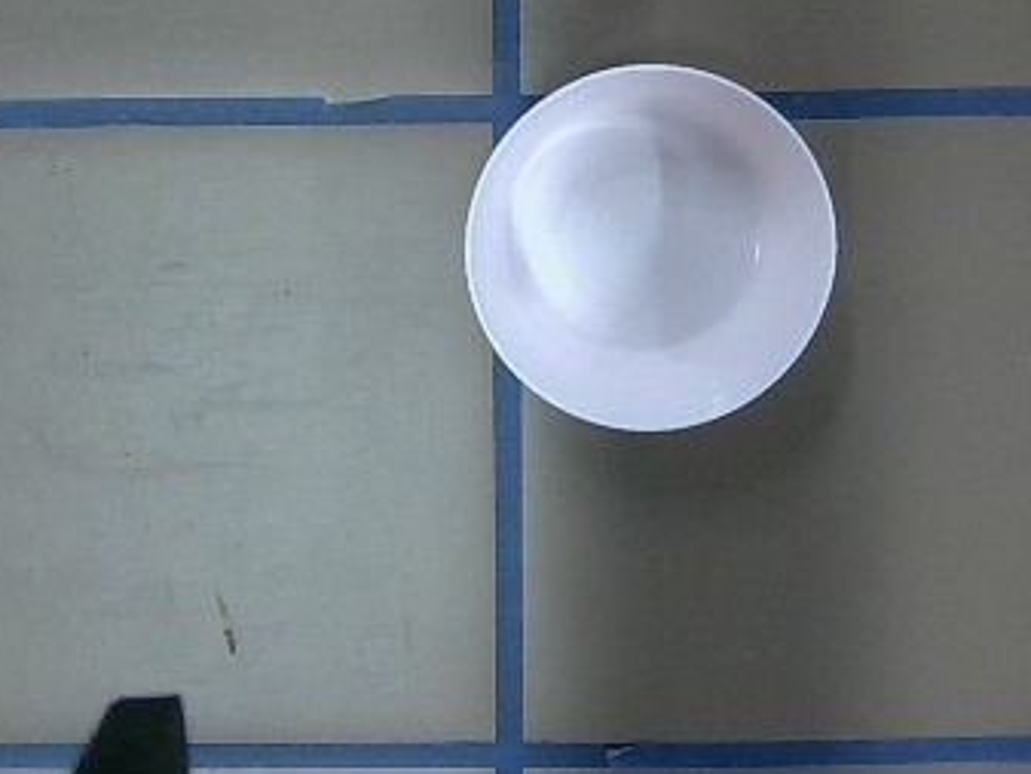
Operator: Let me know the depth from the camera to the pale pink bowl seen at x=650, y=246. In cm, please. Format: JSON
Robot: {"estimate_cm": 49.3}
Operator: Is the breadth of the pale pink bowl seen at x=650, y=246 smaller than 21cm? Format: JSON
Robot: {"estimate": true}
